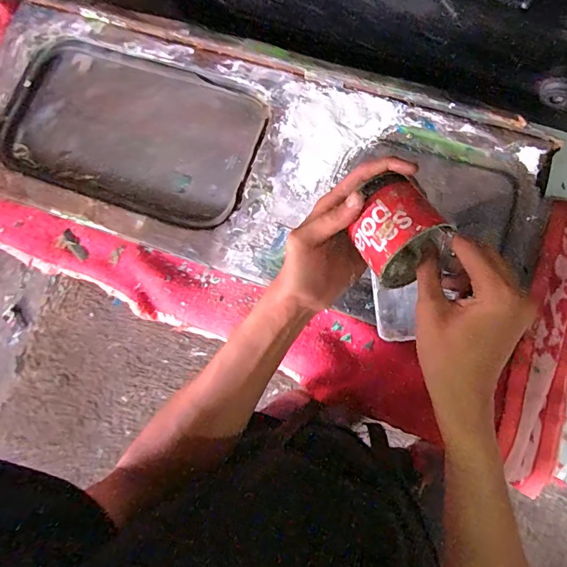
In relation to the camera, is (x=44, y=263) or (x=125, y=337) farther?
(x=125, y=337)

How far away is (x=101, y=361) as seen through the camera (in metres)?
1.516

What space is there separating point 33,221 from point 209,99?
389 millimetres

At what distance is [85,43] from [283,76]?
0.368 meters

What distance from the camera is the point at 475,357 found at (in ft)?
0.890

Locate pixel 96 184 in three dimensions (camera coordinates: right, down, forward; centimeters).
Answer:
(-30.5, -17.4, 75.5)

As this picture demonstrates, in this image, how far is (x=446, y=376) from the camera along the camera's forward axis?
0.929 ft

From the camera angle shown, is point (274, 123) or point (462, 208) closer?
point (462, 208)

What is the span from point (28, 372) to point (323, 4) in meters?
1.444

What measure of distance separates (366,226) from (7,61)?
0.817 meters

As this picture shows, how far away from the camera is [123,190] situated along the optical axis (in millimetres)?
736

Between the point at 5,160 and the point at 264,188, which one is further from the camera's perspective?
the point at 5,160

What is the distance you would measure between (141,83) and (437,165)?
1.731 ft

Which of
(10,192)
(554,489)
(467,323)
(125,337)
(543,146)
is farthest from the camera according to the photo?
(125,337)

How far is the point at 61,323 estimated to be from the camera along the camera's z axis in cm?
154.7

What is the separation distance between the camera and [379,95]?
636mm

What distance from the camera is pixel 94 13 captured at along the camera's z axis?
764mm

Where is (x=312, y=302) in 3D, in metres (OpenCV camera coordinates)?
(0.028, 0.014, 0.360)

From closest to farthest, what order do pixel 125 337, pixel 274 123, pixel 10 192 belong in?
pixel 274 123, pixel 10 192, pixel 125 337

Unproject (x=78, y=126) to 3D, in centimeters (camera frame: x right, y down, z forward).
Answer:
(-34.7, -28.0, 77.2)

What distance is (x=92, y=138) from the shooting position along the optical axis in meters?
0.762

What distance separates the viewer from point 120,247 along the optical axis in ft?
2.575

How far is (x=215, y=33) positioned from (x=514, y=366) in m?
0.731
